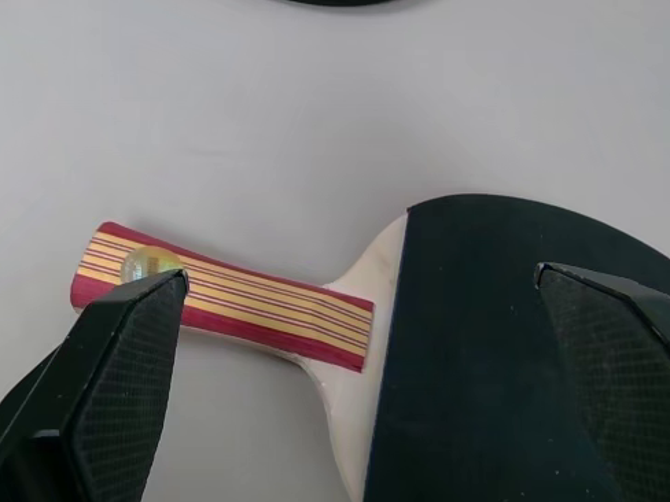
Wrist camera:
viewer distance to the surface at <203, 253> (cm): 19.4
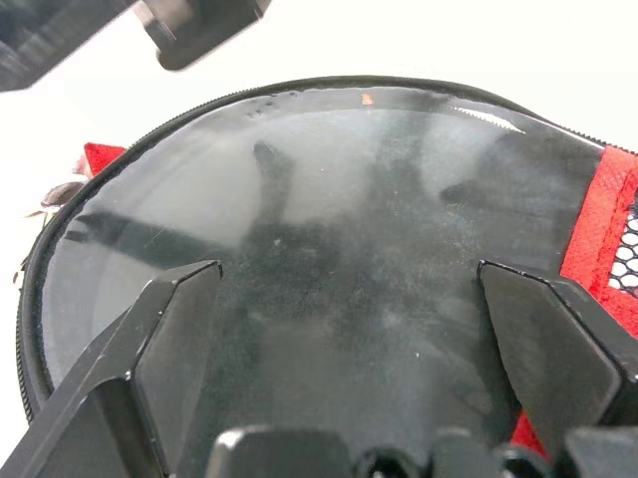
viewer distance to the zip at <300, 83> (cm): 18.4
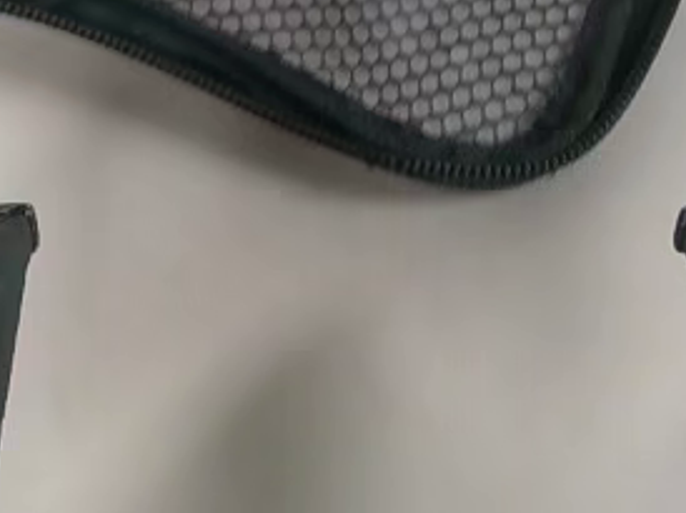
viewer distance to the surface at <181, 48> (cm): 14.5
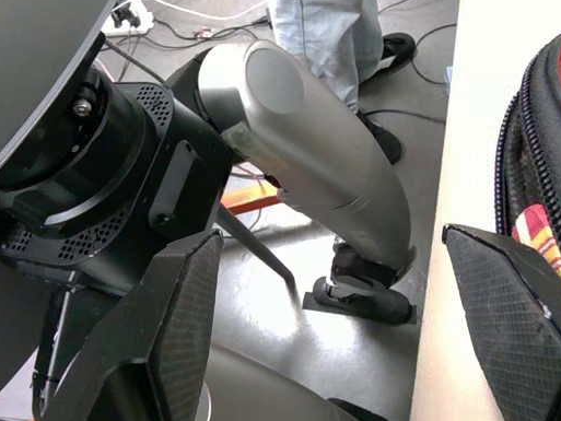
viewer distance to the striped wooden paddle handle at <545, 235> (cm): 11.7
